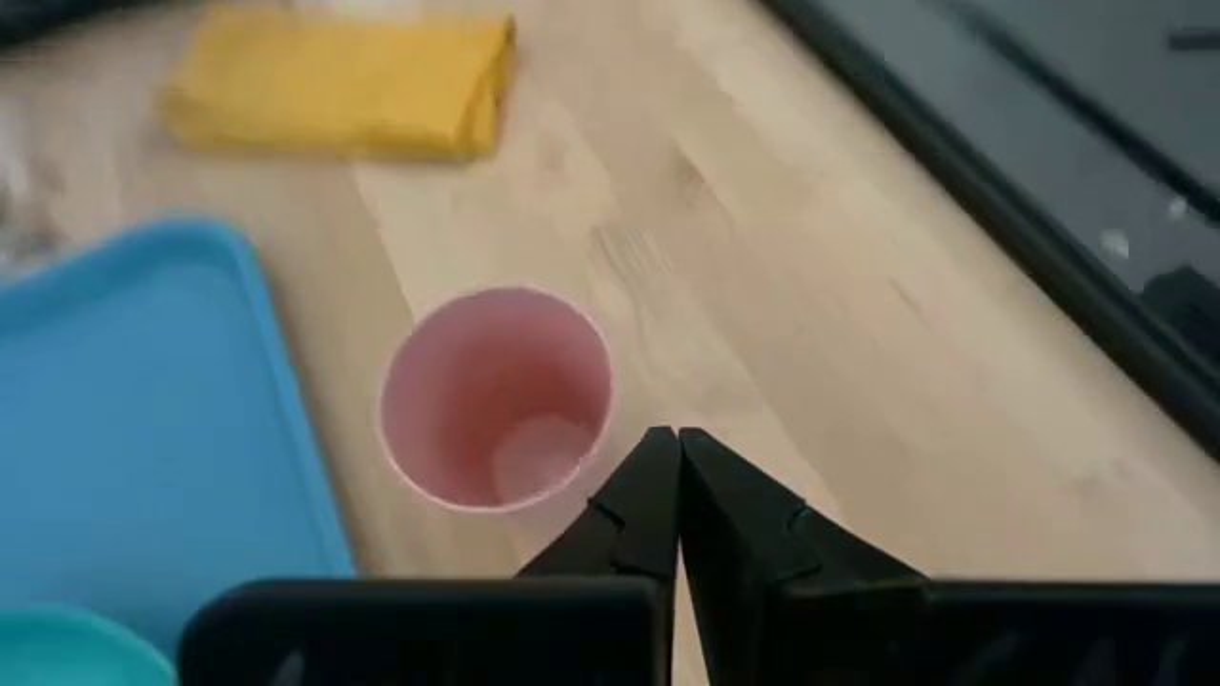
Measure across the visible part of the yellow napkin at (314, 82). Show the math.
True span ≈ 23.3 cm
Opposite edges: (169, 78), (506, 89)
Apparent span = sqrt((506 - 169)^2 + (89 - 78)^2) = 337 px
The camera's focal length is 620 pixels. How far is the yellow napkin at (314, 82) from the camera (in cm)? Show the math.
Distance from the camera = focal length * true span / apparent span = 620 * 23.3 / 337 = 42.9 cm
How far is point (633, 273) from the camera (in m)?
0.34
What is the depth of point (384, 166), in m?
0.39
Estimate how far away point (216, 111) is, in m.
0.41
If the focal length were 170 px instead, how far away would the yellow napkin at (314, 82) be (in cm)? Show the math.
Distance from the camera = focal length * true span / apparent span = 170 * 23.3 / 337 = 11.8 cm
